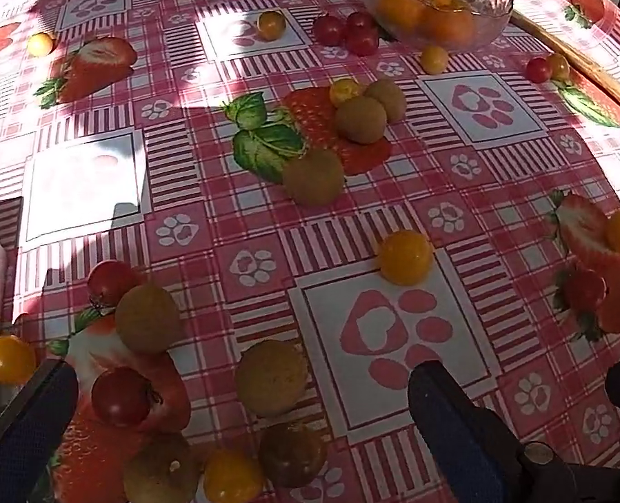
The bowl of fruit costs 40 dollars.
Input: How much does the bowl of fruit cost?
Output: 40 dollars
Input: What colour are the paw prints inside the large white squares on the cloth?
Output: Pink
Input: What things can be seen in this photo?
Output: Small tomatoes, round brownish fruits, a clear bowl, a patterned tablecloth and dark gripper fingers
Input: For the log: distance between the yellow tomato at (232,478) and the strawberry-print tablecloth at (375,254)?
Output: 0.111 m
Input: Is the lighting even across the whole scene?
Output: No, bright patches and shade
